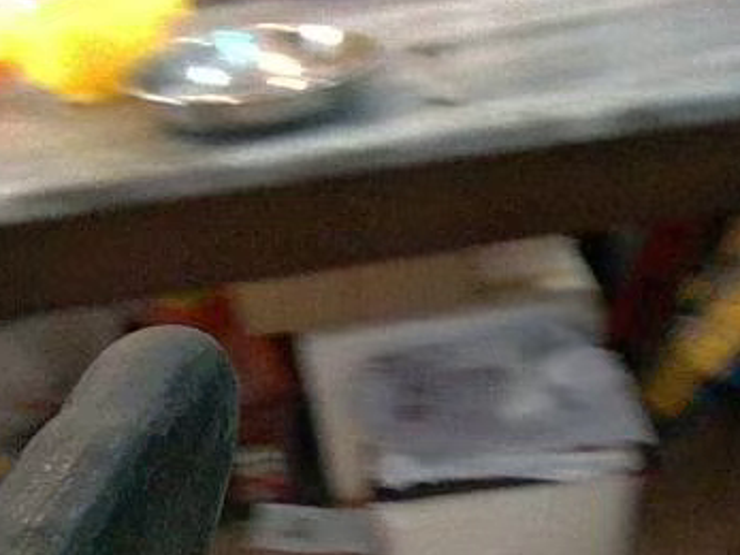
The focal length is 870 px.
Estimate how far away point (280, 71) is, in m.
0.587
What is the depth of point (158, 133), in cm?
52.3
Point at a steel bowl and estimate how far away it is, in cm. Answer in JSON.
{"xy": [267, 75], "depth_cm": 58.6}
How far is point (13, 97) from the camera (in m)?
0.604
